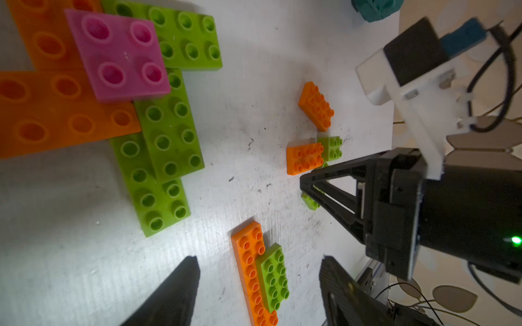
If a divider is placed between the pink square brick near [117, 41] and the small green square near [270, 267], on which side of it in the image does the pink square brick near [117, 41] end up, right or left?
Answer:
Left.
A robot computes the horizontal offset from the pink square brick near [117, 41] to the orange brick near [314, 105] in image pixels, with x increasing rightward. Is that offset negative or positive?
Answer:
Positive.
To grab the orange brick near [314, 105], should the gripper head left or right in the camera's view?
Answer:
Right.
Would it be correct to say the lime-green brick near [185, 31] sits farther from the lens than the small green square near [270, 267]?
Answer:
No.
